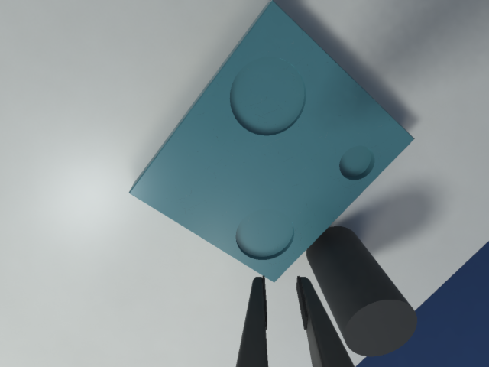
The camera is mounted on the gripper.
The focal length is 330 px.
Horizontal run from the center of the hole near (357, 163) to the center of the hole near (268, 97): 6 cm
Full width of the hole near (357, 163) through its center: 2 cm
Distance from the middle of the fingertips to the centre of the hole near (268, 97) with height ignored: 5 cm
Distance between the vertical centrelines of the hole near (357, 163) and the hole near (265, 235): 6 cm
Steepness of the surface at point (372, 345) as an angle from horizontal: 0°
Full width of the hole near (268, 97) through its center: 4 cm
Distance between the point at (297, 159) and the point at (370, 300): 7 cm
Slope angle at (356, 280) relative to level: 90°
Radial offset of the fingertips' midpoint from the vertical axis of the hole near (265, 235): 3 cm
